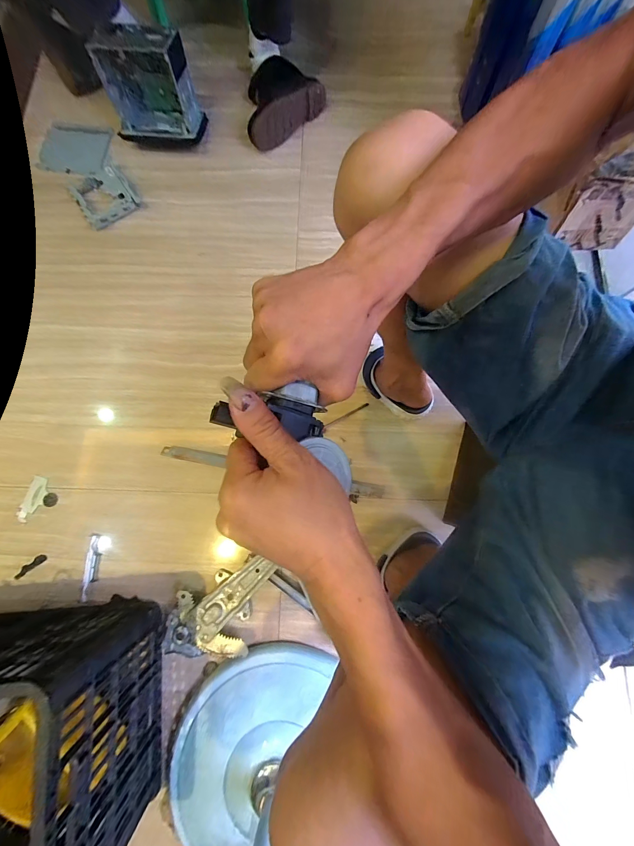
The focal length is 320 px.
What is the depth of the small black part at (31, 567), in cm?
65.2
